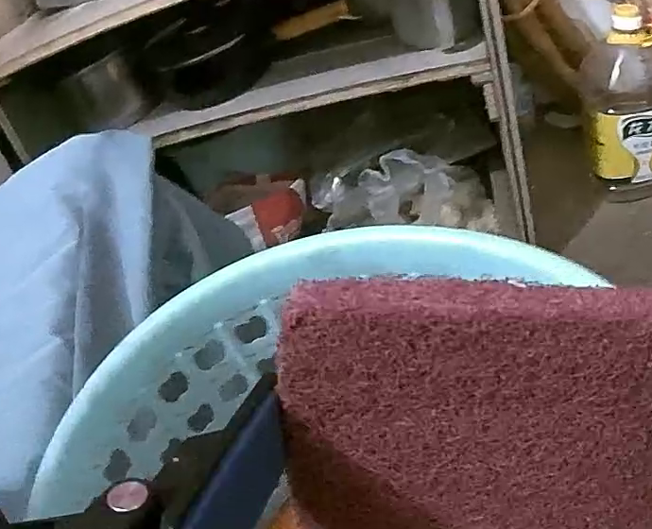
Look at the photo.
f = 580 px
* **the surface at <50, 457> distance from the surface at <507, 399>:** 19.8 centimetres
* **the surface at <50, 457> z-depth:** 21.5 centimetres
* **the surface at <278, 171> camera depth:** 101.8 centimetres
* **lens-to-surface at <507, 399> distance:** 10.0 centimetres
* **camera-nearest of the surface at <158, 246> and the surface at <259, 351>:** the surface at <259, 351>
